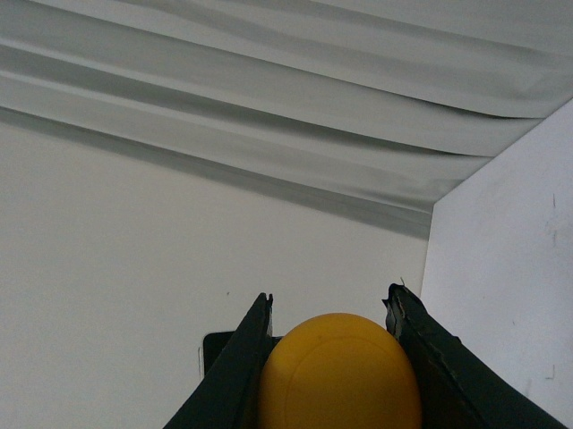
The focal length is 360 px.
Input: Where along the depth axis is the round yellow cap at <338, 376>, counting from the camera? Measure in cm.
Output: 7.5 centimetres.
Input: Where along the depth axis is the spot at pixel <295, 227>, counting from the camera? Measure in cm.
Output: 83.3 centimetres.
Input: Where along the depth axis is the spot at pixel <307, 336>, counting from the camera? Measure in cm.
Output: 8.0 centimetres.
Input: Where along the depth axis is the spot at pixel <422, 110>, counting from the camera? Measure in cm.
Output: 51.3 centimetres.
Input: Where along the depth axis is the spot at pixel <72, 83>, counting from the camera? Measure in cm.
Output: 65.6 centimetres.
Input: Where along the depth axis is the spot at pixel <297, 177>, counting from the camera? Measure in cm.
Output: 82.4 centimetres.
